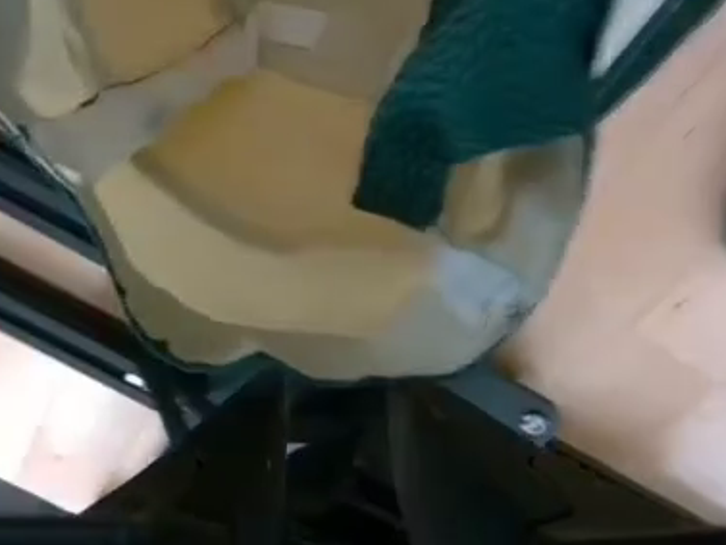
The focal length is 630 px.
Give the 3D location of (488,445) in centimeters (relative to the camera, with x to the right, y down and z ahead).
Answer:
(1.5, 2.1, 7.8)

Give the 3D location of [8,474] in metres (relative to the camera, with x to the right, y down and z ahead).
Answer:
(-0.190, 0.109, 0.309)

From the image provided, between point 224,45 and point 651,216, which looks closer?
point 224,45

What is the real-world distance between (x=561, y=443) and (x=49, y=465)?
0.250 m

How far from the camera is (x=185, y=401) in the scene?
25.5cm

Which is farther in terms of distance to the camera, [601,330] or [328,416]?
[601,330]

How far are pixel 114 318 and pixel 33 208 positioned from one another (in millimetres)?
55

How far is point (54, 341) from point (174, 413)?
0.059 meters

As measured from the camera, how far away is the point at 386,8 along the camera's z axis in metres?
0.206

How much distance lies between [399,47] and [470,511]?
17.1 centimetres

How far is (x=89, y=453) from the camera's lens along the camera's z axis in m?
0.295

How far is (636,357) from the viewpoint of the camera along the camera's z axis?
26.7 cm

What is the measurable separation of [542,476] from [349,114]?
0.162 meters

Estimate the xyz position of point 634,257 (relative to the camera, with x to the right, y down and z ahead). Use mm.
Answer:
(99, -6, 246)

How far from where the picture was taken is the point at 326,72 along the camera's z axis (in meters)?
0.213

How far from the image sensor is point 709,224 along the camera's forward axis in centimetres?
24.0

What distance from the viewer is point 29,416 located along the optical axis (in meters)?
0.284

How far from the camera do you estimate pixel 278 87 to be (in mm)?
208

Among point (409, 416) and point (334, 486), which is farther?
point (334, 486)

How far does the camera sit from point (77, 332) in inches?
9.64

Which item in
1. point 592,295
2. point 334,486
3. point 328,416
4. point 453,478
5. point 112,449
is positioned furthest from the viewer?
point 112,449

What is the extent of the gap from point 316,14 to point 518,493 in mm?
180

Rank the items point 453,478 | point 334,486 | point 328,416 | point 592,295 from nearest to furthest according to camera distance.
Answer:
point 453,478, point 334,486, point 328,416, point 592,295
